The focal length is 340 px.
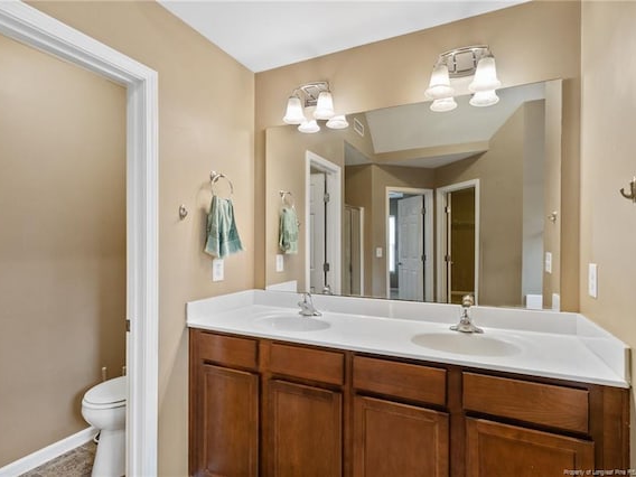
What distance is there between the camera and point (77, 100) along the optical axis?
221 centimetres

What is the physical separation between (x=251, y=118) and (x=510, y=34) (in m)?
1.52

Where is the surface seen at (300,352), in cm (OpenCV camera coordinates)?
(-8, 50, 151)

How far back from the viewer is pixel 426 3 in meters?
1.60

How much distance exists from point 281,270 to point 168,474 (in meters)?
1.20

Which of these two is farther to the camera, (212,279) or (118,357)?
(118,357)

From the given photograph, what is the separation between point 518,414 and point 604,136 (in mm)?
1015

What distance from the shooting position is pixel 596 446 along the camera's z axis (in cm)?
102

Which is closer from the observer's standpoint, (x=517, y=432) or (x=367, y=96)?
(x=517, y=432)

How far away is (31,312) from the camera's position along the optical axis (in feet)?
6.51

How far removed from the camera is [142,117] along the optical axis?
1.55 metres

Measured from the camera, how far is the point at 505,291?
65.1 inches

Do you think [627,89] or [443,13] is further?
[443,13]

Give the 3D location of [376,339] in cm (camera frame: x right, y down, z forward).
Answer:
(25, 43, 145)

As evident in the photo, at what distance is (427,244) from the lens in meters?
1.91

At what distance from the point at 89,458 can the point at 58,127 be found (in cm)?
201

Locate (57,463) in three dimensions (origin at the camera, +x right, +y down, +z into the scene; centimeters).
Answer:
(-152, 131, 202)

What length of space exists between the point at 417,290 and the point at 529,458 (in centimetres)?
87

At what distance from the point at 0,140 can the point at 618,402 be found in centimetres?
291

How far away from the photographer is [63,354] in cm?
214

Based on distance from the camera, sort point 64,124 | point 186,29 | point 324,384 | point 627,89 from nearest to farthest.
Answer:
1. point 627,89
2. point 324,384
3. point 186,29
4. point 64,124

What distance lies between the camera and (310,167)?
221 cm

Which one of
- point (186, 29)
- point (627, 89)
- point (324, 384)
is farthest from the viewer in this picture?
point (186, 29)
